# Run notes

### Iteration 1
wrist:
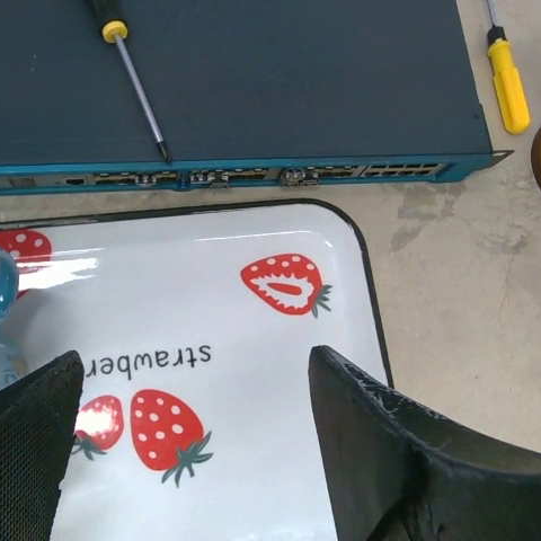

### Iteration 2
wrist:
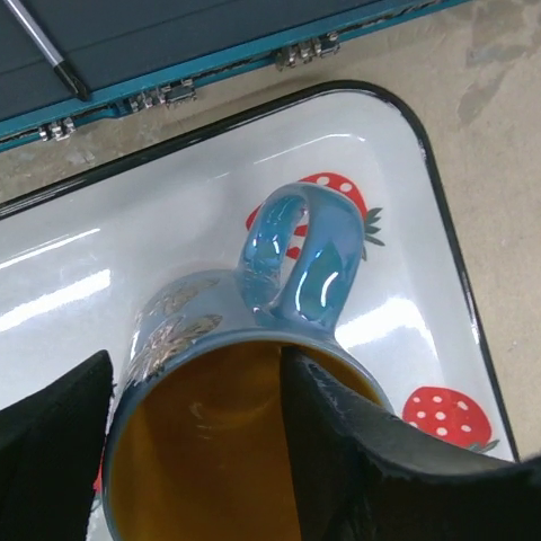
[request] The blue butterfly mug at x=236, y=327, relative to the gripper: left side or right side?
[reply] Right.
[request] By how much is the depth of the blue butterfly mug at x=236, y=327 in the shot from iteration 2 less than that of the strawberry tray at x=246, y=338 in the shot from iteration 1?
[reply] 21.3 centimetres.
